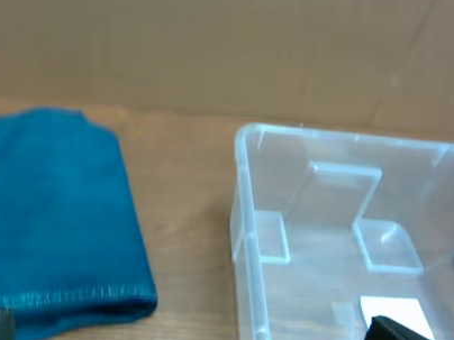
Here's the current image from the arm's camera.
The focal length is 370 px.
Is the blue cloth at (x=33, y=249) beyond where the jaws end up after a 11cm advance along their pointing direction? Yes.
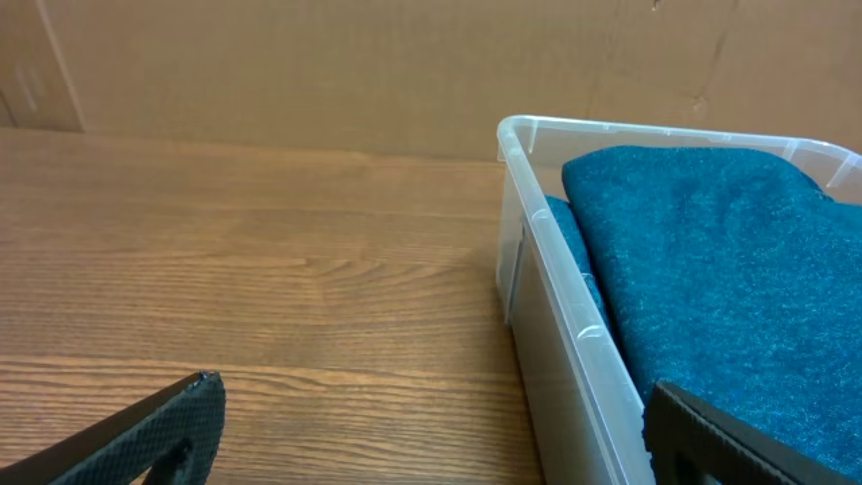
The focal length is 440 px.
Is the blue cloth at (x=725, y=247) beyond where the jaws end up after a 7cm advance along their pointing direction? Yes.
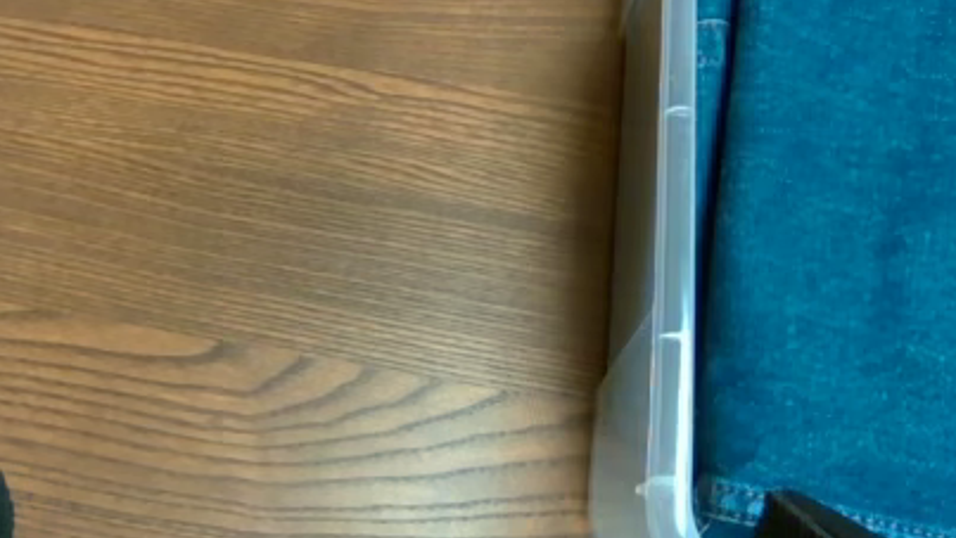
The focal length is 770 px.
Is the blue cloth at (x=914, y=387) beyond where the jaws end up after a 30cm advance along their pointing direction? No.
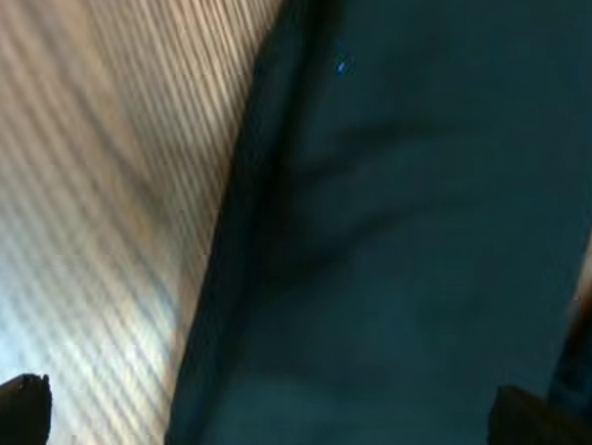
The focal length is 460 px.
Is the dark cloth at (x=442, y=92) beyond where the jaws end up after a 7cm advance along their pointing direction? Yes.
